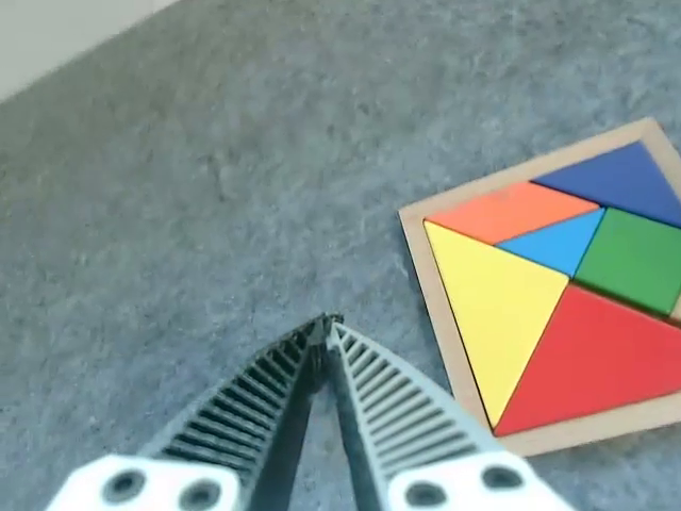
I'd like the distance from the camera to the spot at pixel <439, 245>.
A) 226 millimetres B) 79 millimetres C) 134 millimetres
A) 226 millimetres
How far into the scene is the spot at pixel <558, 246>, counting from the camera?
A) 206 millimetres B) 96 millimetres
A) 206 millimetres
Which is closer to the camera if you compare the spot at pixel <441, 414> and the spot at pixel <670, 361>?
A) the spot at pixel <670, 361> B) the spot at pixel <441, 414>
B) the spot at pixel <441, 414>
What is the depth value of the spot at pixel <190, 49>?
A) 599 millimetres B) 374 millimetres
B) 374 millimetres
